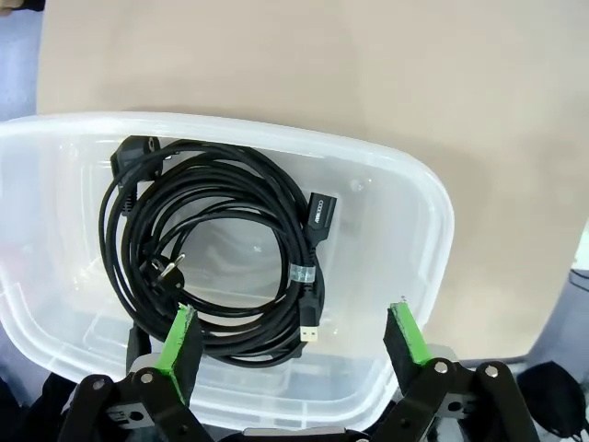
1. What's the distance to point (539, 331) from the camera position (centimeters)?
32.3
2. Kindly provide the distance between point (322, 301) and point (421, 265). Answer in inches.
3.6
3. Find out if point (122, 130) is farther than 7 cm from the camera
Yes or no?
Yes.
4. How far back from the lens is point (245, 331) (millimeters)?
249
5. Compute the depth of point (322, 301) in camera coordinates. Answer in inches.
9.7
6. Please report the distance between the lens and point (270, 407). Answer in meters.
0.229
